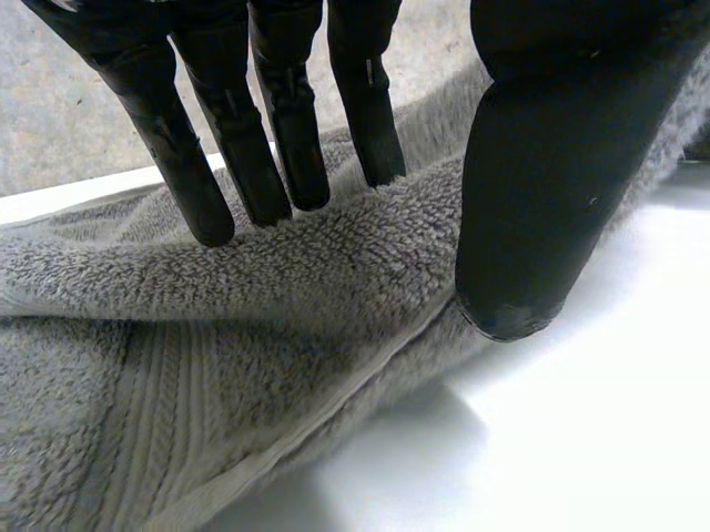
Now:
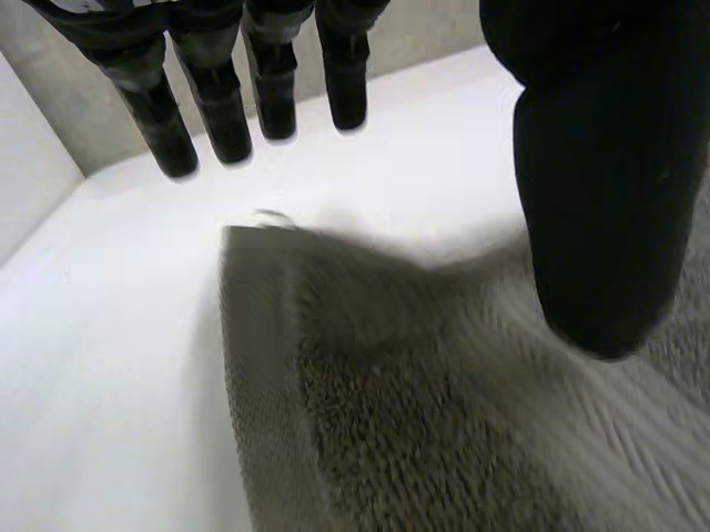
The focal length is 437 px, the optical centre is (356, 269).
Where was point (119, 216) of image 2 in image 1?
out of view
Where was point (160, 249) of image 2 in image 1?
out of view
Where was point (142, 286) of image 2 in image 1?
out of view
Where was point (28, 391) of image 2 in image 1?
out of view
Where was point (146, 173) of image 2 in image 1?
out of view
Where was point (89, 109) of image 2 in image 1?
out of view
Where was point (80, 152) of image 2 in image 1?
out of view
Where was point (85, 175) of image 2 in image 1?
out of view
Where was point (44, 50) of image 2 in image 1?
out of view
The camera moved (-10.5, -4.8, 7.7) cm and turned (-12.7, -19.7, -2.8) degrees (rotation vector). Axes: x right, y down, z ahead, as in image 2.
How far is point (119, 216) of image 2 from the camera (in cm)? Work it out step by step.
Match in image 1: out of view, so can't triangulate
Depth by eye ≈ 39.1 cm
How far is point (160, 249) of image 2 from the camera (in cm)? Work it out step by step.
Match in image 1: out of view, so can't triangulate
Depth by eye ≈ 30.6 cm
